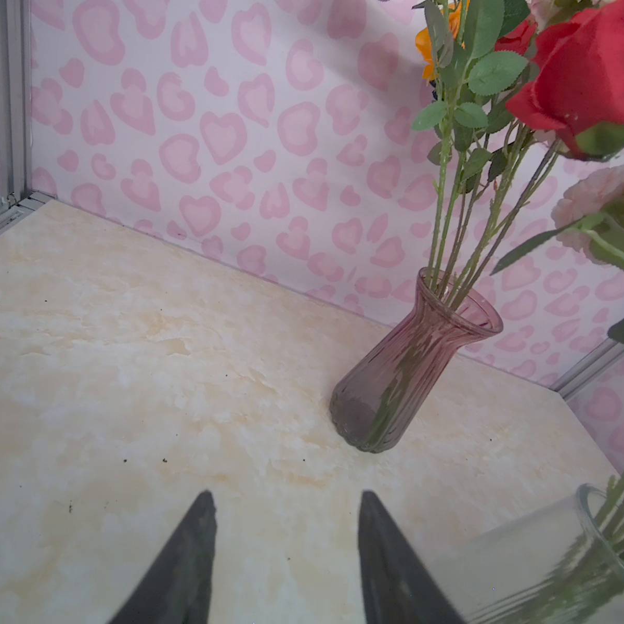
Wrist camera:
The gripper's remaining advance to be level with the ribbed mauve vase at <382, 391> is twenty-seven centimetres.
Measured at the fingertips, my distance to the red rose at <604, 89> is seventeen centimetres.
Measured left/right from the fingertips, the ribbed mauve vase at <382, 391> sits twelve centimetres to the right.
